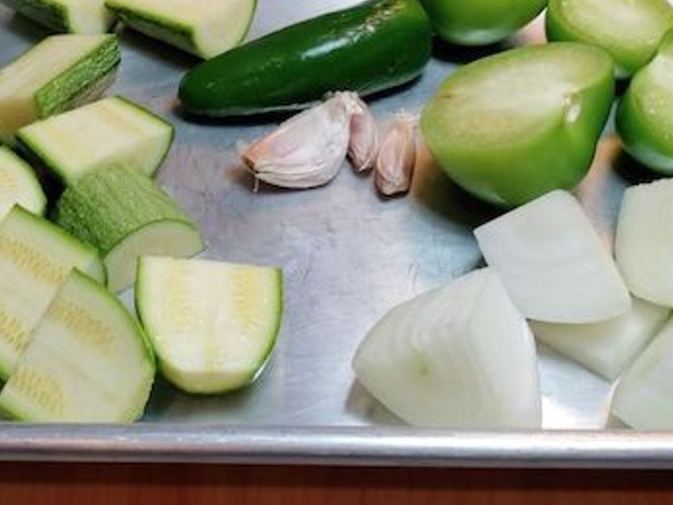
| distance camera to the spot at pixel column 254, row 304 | 0.57 m |
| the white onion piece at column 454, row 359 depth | 0.55 m |
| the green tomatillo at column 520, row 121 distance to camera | 0.59 m |
